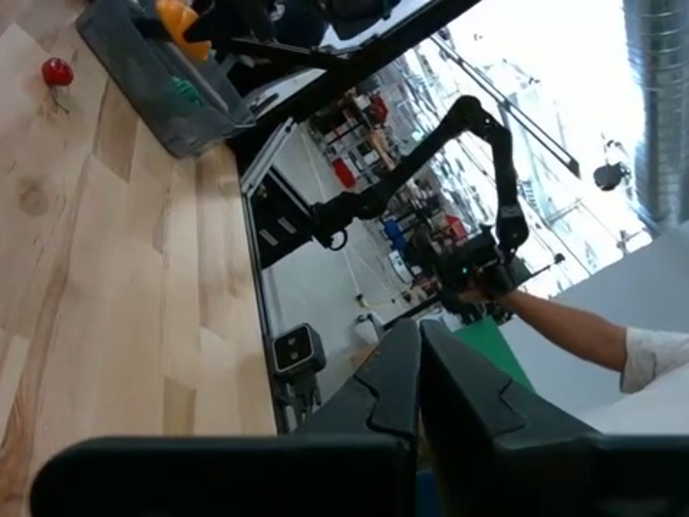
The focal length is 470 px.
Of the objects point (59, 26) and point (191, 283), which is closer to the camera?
point (191, 283)

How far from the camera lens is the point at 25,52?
0.42 metres

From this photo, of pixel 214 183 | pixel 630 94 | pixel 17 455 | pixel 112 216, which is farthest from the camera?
pixel 630 94

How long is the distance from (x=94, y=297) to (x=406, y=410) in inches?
12.87

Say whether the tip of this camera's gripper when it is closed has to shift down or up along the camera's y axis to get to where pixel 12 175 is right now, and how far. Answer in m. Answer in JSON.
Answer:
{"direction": "up", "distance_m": 0.076}

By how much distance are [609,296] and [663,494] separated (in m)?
3.69

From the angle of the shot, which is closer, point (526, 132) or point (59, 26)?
point (59, 26)

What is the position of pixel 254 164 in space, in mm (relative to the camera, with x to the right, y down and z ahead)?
(-140, -149, 752)

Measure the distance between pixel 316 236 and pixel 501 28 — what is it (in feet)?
12.84

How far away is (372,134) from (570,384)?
8.974 feet

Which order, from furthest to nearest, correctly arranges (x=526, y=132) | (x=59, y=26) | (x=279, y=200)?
(x=526, y=132)
(x=279, y=200)
(x=59, y=26)

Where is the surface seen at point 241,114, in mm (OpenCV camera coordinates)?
(-147, -209, 688)

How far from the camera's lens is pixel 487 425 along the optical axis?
5.9 centimetres

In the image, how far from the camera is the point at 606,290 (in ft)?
10.56

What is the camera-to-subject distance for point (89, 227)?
37.2 cm

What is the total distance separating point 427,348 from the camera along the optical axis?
3.46 inches

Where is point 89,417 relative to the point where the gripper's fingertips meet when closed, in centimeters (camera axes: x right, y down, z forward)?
(-16.7, 7.2, 17.3)

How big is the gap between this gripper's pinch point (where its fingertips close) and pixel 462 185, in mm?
4253

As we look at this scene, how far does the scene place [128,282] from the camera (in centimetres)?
37.7

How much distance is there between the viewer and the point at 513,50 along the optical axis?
405.9 cm

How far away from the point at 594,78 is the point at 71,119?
383.2cm

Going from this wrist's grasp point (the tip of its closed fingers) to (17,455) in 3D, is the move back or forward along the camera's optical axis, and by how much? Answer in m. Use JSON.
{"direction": "forward", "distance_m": 0.128}

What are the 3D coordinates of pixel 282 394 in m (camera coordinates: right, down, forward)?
(-0.062, 0.136, 0.472)

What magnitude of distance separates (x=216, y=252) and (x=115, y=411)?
257 mm

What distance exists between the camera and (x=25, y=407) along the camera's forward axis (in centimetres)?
25.2

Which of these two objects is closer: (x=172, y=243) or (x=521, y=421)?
(x=521, y=421)

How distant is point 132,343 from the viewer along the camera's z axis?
1.123 feet
